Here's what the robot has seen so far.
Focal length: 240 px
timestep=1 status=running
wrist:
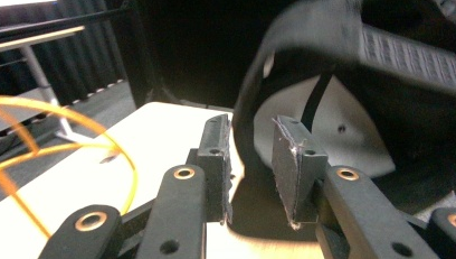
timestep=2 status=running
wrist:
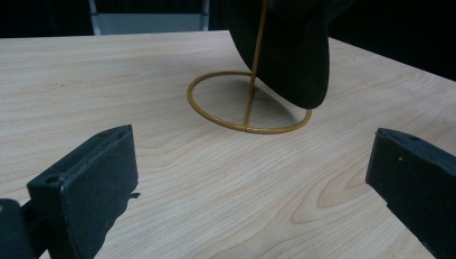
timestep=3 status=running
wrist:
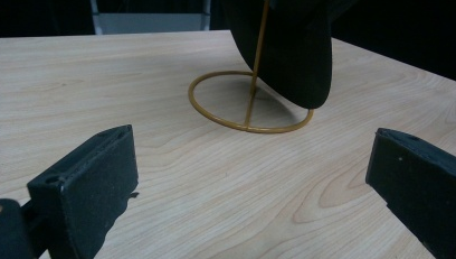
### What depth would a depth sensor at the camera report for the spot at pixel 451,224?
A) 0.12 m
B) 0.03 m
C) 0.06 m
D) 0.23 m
C) 0.06 m

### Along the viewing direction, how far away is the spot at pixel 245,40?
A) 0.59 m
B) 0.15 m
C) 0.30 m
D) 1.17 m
C) 0.30 m

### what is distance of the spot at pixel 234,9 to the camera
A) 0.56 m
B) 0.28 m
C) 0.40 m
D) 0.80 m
B) 0.28 m

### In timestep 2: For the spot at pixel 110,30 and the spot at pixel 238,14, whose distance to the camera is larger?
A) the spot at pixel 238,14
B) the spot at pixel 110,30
B) the spot at pixel 110,30

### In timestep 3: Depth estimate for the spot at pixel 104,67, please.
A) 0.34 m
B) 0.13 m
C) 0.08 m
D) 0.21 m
A) 0.34 m

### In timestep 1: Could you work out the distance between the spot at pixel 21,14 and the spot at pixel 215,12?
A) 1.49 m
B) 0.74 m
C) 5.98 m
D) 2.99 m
A) 1.49 m

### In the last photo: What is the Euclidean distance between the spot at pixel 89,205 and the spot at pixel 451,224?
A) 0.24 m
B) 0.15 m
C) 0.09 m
C) 0.09 m

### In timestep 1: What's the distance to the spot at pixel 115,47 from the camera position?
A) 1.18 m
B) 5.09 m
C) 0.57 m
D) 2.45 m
D) 2.45 m

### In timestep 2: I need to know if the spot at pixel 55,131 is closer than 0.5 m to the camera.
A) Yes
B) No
A) Yes

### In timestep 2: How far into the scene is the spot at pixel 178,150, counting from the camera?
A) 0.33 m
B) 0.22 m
B) 0.22 m

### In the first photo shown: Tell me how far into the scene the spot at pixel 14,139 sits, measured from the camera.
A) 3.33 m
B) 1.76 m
B) 1.76 m

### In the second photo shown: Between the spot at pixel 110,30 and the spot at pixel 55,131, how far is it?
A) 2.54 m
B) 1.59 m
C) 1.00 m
B) 1.59 m

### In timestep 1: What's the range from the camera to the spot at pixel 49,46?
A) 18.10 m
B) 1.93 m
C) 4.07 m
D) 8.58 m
B) 1.93 m

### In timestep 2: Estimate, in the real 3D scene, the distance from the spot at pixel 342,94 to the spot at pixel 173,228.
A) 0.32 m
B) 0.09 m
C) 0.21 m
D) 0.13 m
A) 0.32 m

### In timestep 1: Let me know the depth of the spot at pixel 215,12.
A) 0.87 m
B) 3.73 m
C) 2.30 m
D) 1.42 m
D) 1.42 m

